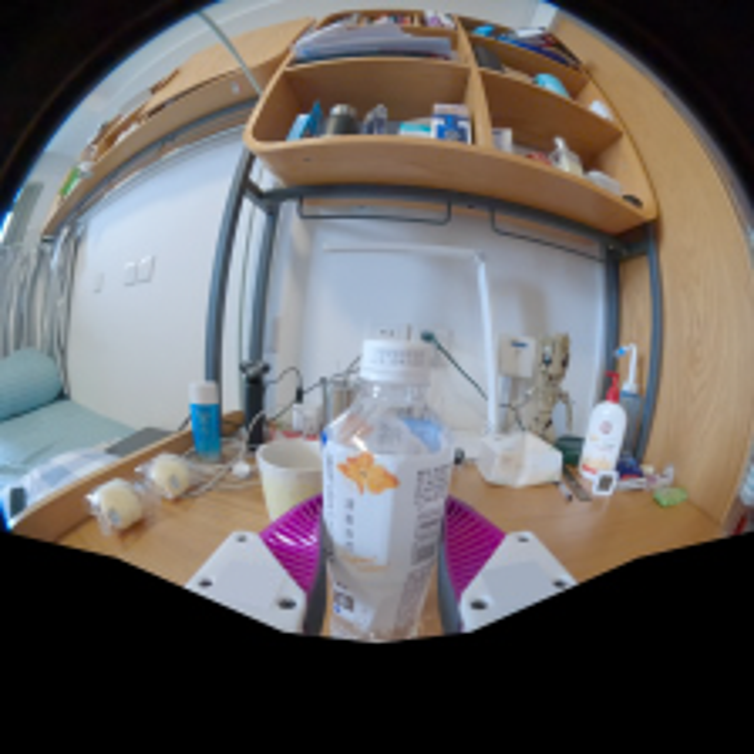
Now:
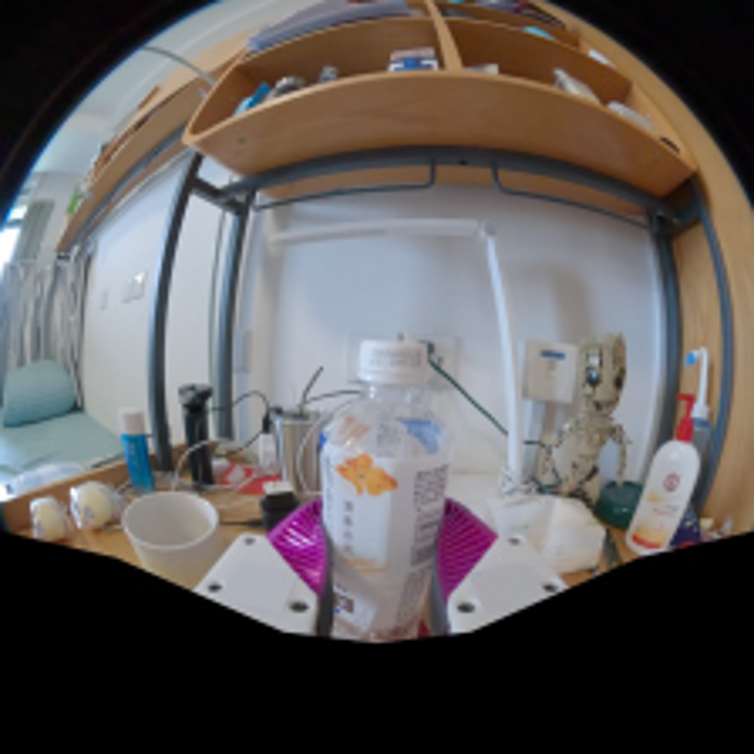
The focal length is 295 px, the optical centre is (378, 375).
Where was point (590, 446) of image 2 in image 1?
[546, 405]
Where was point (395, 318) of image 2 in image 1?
[405, 313]
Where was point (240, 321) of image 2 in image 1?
[269, 308]
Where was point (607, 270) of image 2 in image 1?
[562, 285]
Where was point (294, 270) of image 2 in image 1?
[322, 269]
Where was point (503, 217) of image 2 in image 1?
[488, 242]
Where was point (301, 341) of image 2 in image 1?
[327, 328]
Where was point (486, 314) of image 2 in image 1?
[471, 314]
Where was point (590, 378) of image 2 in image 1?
[545, 360]
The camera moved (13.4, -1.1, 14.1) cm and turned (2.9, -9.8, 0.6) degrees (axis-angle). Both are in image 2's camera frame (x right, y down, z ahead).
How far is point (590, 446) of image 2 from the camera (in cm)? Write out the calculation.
Same point in image 1: (546, 405)
Lens distortion: too large to triangulate
Depth ≈ 27.9 cm
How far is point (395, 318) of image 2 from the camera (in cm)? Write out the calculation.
Same point in image 1: (405, 313)
Lens distortion: small
With the camera's turn undone = (405, 313) rotated by (-2.9, 9.8, -0.6) degrees = (456, 326)
Disparity in x = 456 - 395 = 61 px
Pixels from centre = 456 - 378 = 78 px
Depth = (focal length × move right - pixels from centre × move ahead) / disparity = (295 × 13.4 - 78 × 14.1) / 61 = (3953 - 1099.8) / 61 = 2853.2 / 61 = 46.8 cm
